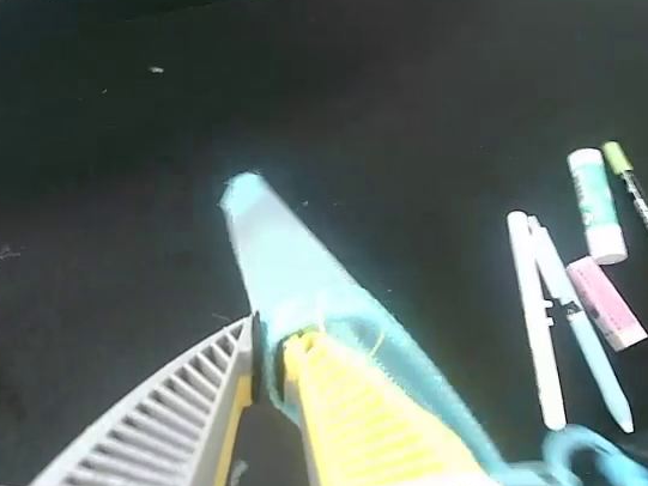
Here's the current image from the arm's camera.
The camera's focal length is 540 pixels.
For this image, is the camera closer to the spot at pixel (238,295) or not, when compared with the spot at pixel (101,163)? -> Yes.
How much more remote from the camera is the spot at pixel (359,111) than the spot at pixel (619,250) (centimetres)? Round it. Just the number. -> 7
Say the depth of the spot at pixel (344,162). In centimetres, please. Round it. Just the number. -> 42
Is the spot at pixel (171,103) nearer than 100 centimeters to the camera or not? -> Yes.
